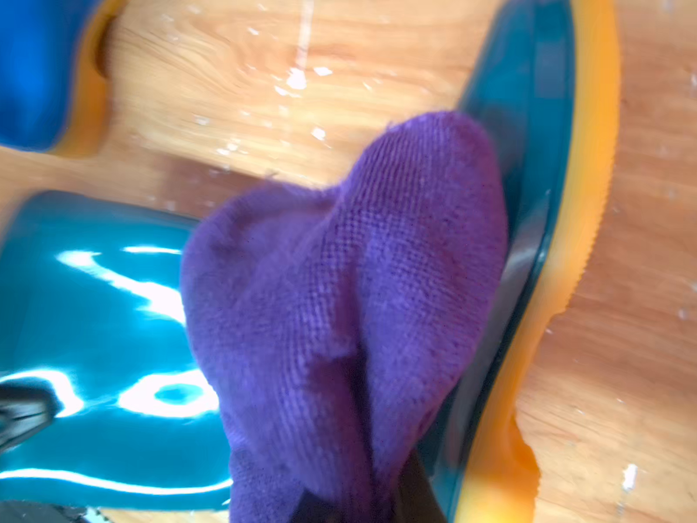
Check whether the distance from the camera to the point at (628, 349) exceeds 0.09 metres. Yep.
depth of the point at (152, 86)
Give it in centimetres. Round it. 27 centimetres.
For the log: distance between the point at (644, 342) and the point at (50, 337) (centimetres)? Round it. 32 centimetres.
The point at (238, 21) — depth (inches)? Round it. 10 inches.
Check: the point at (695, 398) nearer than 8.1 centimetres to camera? Nope.
